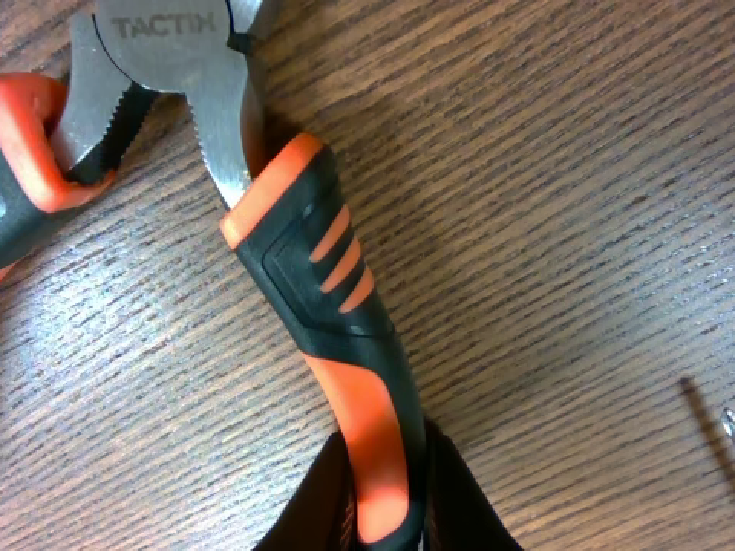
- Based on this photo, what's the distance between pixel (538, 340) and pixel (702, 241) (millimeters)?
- I'd say 32mm.
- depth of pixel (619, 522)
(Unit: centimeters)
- Maybe 10.2cm.
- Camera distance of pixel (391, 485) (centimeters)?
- Approximately 7.6cm.
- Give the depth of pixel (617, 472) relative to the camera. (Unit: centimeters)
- Roughly 9.7cm.
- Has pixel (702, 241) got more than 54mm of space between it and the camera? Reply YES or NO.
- YES.
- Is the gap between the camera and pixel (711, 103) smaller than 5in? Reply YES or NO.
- YES.
